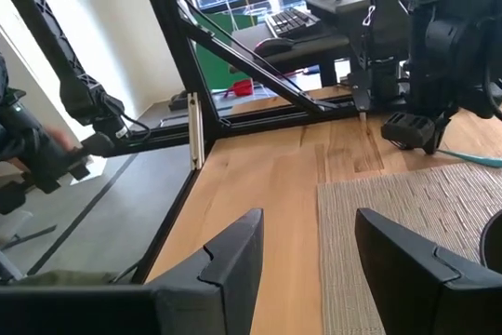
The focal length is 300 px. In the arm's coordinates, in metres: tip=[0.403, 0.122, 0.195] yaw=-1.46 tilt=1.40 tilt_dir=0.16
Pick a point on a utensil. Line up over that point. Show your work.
Utensil: at (475, 158)
Where the gripper would land: below the image
Offset right in the image ≈ 0.212 m
Offset up in the image ≈ 0.279 m
Image right, in the arm's axes = (cos(yaw), sin(yaw)) = (cos(-1.46), sin(-1.46)) = (0.111, -0.994)
Image up, in the arm's axes = (-sin(yaw), cos(yaw)) = (0.994, 0.111)
Move = offset right · image right + offset up · image up = 0.212 · (0.111, -0.994) + 0.279 · (0.994, 0.111) = (0.301, -0.180) m
Goal = tip + move = (0.403, 0.122) + (0.301, -0.180) = (0.704, -0.058) m
Length of the move = √(0.301² + (-0.180)²) = 0.351 m
Lined up to begin with (within 0.02 m)? 0.351 ≥ 0.02, so no
